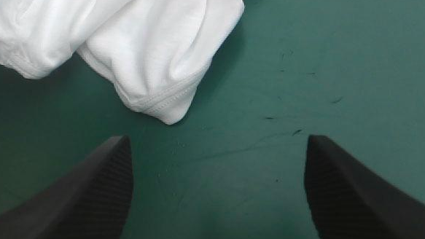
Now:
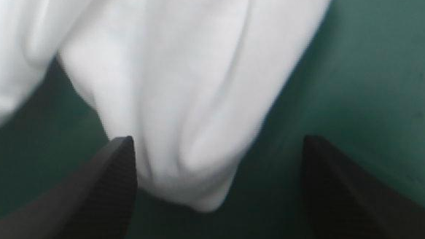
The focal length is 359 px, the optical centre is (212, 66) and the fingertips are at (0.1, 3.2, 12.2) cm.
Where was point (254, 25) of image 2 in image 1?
[206, 22]
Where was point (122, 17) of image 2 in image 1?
[130, 23]
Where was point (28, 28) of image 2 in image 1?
[74, 22]
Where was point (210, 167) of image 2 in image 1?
[184, 80]
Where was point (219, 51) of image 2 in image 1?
[191, 29]
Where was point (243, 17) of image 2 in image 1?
[202, 18]
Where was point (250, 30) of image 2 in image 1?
[204, 24]
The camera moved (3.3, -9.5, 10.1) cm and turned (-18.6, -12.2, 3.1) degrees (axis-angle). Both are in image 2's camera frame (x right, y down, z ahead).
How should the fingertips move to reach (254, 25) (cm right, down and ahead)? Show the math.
Match in image 1: (206, 22)
Lens distortion: small
With the camera's turn undone = (206, 22) rotated by (18.6, 12.2, -3.1) degrees = (281, -110)
Parallax in y = -110 − 25 = -135 px
Pixels from centre = -110 − 66 = -176 px
Depth = (focal length × move down − pixels from centre × move ahead) / parallax = (359 × (-9.5) − (-176) × 10.1) / (-135) = (-3410.5 − (-1777.6)) / (-135) = -1632.9 / (-135) = 12.1 cm
Right of the camera = (x − centre x) × depth / focal length = (254 − 212) × 12.1 / 359 = 1.4 cm
Down from the camera = (y − centre y) × depth / focal length = (25 − 66) × 12.1 / 359 = -1.4 cm
From the fingertips = (right, down, depth) − fingertips = (1.4, -1.4, 12.1) − (0.1, 3.2, 12.2) = (1.3, -4.6, -0.1) cm
Between the fingers? no
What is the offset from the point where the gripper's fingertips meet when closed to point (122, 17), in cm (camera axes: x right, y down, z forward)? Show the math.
Match in image 1: (130, 23)
Lens distortion: small
With the camera's turn undone = (130, 23) rotated by (18.6, 12.2, -3.1) degrees = (199, -99)
Parallax in y = -99 − 17 = -116 px
Pixels from centre = -99 − 66 = -165 px
Depth = (focal length × move down − pixels from centre × move ahead) / parallax = (359 × (-9.5) − (-165) × 10.1) / (-116) = (-3410.5 − (-1666.5)) / (-116) = -1744 / (-116) = 15.0 cm
Right of the camera = (x − centre x) × depth / focal length = (122 − 212) × 15.0 / 359 = -3.8 cm
Down from the camera = (y − centre y) × depth / focal length = (17 − 66) × 15.0 / 359 = -2.0 cm
From the fingertips = (right, down, depth) − fingertips = (-3.8, -2.0, 15.0) − (0.1, 3.2, 12.2) = (-3.9, -5.2, 2.8) cm
Between the fingers? no
